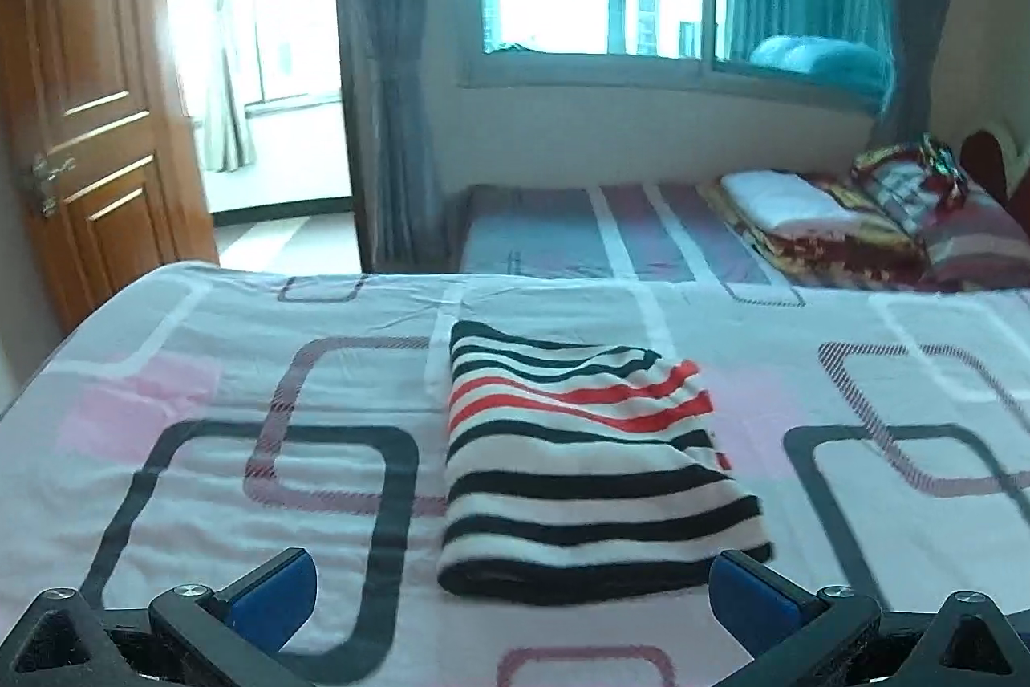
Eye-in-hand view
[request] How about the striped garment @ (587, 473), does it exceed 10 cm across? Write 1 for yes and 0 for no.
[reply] 1
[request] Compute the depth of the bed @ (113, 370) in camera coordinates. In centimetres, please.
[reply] 55.8 cm
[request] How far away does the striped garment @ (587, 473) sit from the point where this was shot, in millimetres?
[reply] 414 mm
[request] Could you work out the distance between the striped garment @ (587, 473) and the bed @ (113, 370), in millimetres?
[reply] 525 mm
